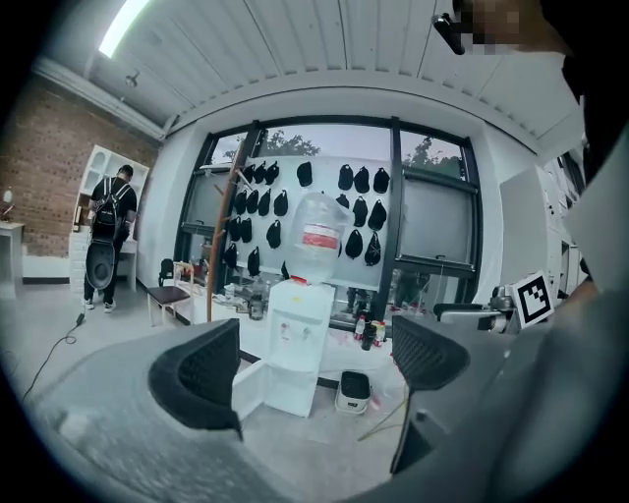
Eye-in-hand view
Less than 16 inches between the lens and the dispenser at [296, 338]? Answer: no
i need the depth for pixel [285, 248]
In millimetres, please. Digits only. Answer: 1390
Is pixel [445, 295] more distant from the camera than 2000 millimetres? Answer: no
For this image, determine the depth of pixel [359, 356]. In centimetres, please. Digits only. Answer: 90.3
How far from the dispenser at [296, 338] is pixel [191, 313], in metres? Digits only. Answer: 1.303
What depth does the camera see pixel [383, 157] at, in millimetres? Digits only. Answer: 1239
